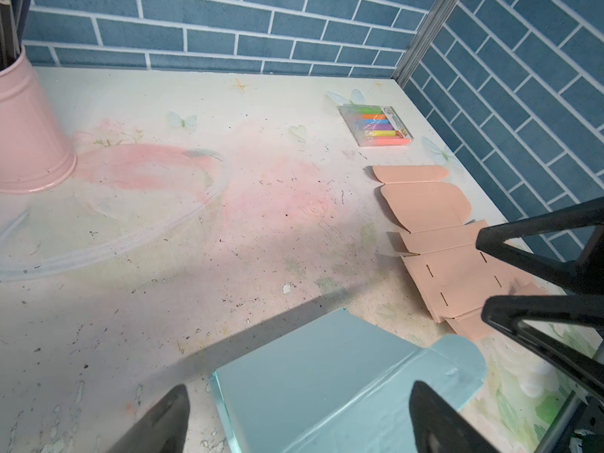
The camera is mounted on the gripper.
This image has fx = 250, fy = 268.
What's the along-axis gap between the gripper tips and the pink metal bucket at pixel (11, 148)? 7.7 inches
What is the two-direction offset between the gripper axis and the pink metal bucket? Left: 10.4 inches, then up: 2.3 inches
